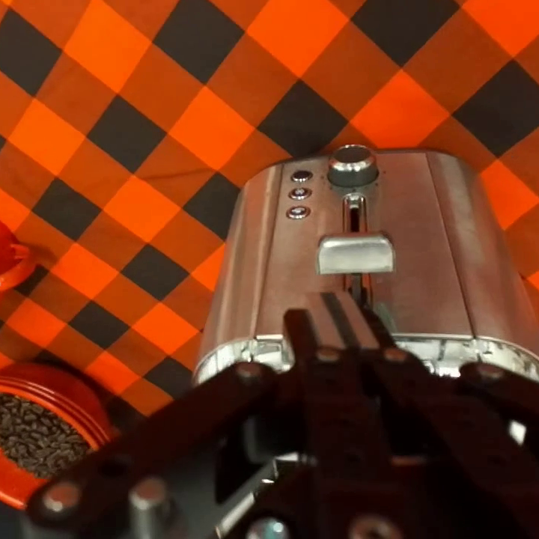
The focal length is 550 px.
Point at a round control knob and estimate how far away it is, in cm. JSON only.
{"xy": [352, 173], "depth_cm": 30.4}
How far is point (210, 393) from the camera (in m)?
0.114
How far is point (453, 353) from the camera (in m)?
0.214
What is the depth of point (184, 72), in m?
0.349
